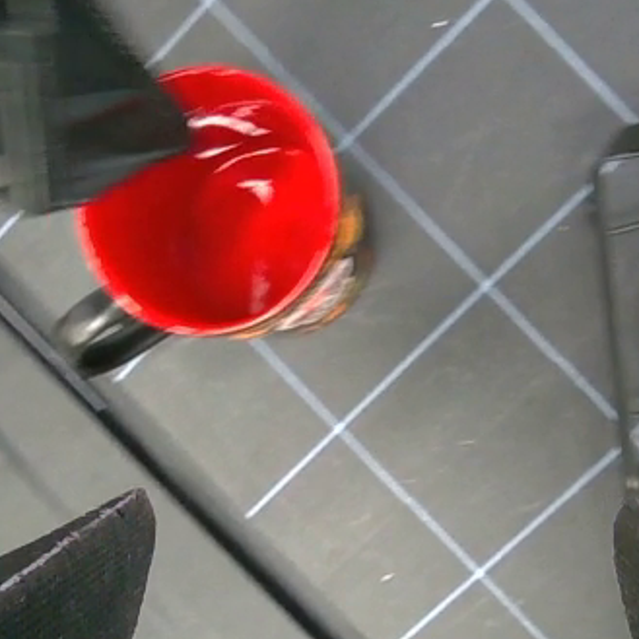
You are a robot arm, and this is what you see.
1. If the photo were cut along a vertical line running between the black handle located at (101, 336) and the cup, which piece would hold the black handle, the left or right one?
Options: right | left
left
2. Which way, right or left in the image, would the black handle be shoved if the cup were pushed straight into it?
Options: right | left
left
